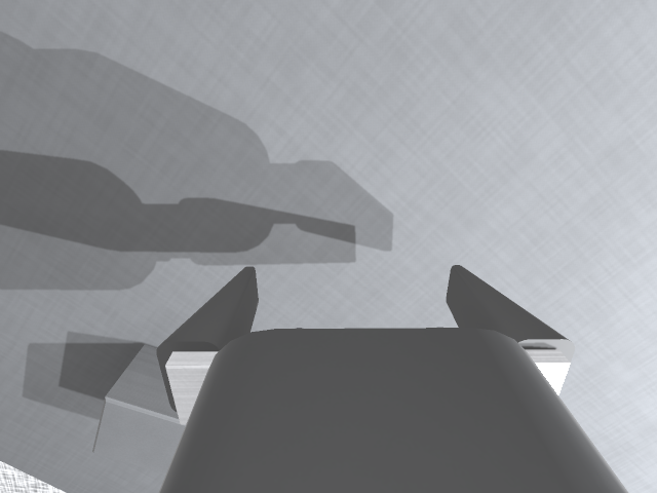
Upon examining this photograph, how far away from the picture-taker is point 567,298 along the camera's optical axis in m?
0.184

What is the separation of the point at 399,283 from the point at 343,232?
0.131 feet

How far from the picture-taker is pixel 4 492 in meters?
0.257

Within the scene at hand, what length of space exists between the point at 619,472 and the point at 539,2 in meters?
0.278

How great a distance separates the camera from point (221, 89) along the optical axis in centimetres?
14.9

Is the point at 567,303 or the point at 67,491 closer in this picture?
the point at 567,303

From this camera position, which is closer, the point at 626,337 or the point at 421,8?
the point at 421,8

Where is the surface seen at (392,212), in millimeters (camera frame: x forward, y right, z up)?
(168, 30, 16)

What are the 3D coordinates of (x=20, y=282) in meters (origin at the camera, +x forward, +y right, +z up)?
(0.188, -0.159, -0.019)

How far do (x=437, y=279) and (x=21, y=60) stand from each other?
0.668 feet

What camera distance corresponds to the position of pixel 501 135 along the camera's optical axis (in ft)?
0.504

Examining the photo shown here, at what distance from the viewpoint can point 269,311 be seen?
0.191 m

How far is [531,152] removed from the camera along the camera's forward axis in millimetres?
156

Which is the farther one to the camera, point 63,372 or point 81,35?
point 63,372

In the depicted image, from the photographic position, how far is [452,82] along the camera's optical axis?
14.6 cm

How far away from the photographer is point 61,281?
0.187 metres

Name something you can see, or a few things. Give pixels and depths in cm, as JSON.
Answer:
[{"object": "cube", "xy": [140, 417], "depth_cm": 16.9}]

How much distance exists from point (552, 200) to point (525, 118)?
40 millimetres
